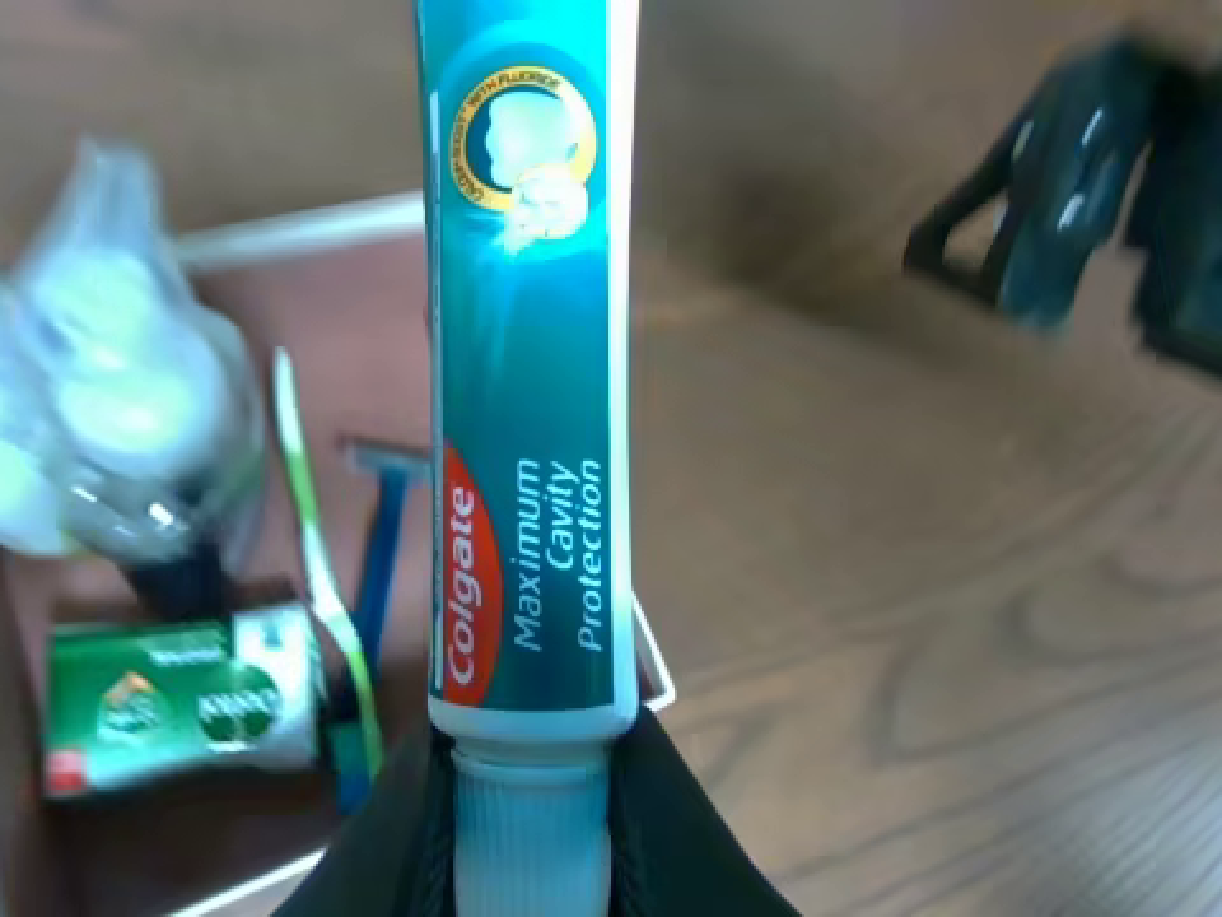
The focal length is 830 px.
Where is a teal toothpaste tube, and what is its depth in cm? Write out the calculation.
Position in the image: (523, 59)
Edges: (435, 458), (626, 458)
Apparent size = 626 - 435 = 191 px
Real size ~ 1.8 cm
Distance = focal length * real size / apparent size = 830 * 1.8 / 191 = 7.8 cm
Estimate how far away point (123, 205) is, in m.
0.182
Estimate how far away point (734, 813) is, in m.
0.333
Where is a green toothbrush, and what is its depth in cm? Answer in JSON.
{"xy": [332, 612], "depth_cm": 32.0}
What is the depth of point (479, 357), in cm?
7.7
